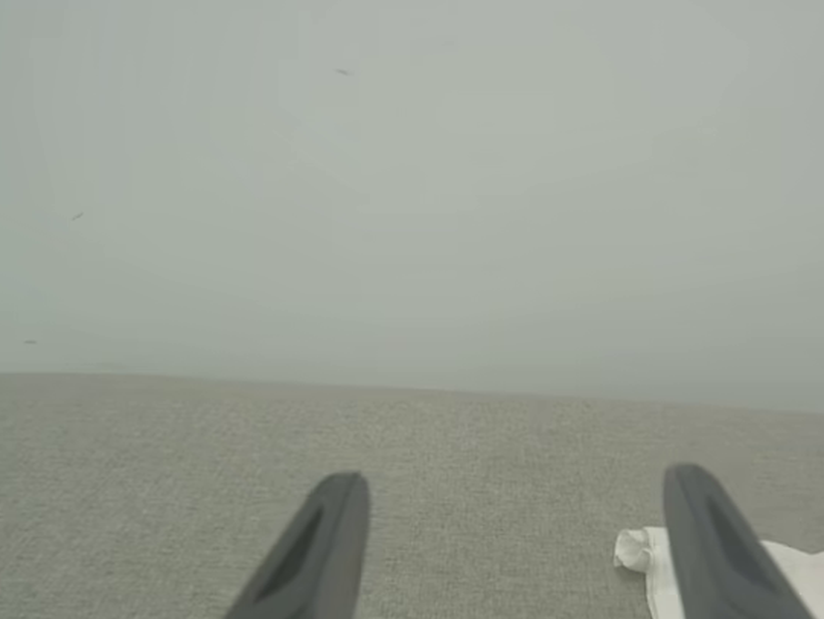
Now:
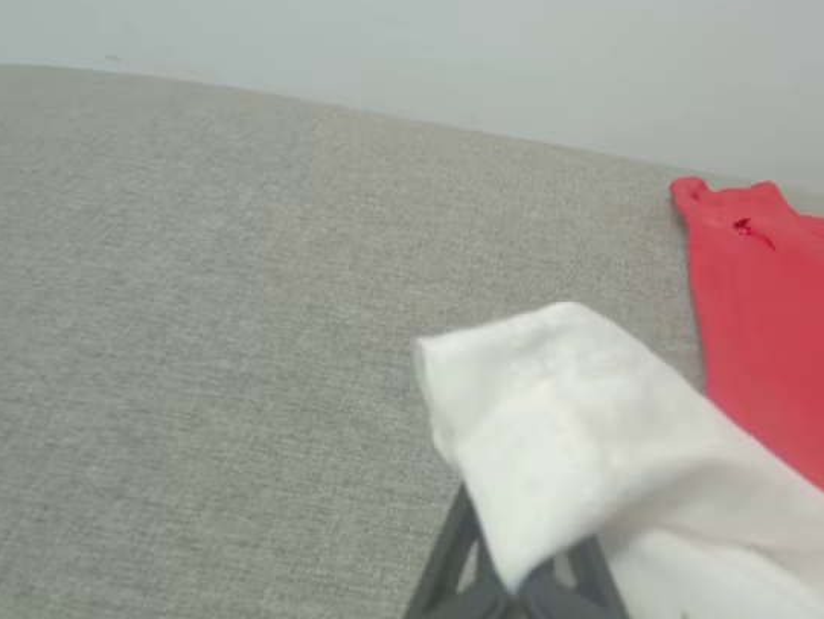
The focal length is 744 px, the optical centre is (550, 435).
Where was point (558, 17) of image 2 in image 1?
[422, 274]
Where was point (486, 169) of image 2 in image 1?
[354, 433]
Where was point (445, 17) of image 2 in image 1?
[326, 284]
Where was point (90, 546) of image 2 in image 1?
out of view
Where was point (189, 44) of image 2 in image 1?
[102, 326]
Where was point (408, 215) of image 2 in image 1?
[283, 491]
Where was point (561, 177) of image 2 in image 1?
[418, 431]
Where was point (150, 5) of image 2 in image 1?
[65, 298]
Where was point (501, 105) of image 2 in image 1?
[384, 347]
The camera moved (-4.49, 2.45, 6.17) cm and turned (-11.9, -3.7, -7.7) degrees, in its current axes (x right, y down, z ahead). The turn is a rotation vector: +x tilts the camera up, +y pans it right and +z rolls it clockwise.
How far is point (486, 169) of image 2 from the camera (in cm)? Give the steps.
Same point in image 1: (354, 433)
Lens distortion: small
With the camera's turn undone = (354, 433) rotated by (11.9, 3.7, 7.7) degrees = (413, 254)
Disparity in y = 254 - 169 = 85 px
Pixels from centre = 254 - 435 = -181 px
Depth = (focal length * move down - pixels from centre * move ahead) / disparity = (744 * 2.45 - (-181) * 6.17) / 85 = (1822.8 - (-1116.77)) / 85 = 2939.57 / 85 = 34.6 cm
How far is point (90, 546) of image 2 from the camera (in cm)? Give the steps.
Same point in image 1: out of view, so can't triangulate
Estimated depth: about 16.9 cm
